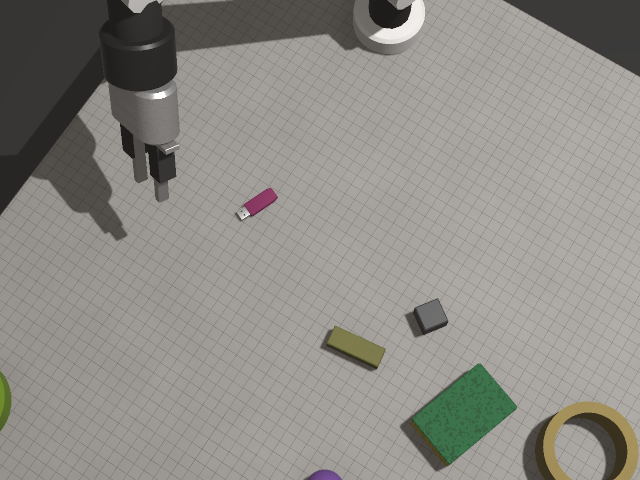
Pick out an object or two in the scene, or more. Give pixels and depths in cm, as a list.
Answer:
- block (355, 347): 121.3 cm

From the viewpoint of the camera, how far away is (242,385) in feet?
4.010

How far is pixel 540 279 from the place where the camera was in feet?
4.113

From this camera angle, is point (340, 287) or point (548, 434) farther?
point (340, 287)

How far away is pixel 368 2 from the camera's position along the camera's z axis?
51.72 inches

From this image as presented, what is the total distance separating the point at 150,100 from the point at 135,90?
0.055 feet

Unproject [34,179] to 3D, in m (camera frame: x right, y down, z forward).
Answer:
(-0.334, -0.071, 1.291)

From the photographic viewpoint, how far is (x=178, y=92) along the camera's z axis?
1321 millimetres

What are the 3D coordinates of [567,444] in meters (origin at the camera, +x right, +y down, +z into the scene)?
(0.269, 0.222, 1.202)

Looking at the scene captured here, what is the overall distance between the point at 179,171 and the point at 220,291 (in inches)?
6.04

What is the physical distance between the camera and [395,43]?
1.303 metres

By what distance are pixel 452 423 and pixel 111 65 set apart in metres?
0.512

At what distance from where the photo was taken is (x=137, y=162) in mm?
1154

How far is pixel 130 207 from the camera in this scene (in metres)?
1.281

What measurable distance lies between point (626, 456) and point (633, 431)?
2.7cm

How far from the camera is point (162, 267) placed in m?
1.261

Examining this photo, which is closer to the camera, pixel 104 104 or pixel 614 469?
pixel 614 469

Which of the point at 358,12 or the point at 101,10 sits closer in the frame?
the point at 358,12
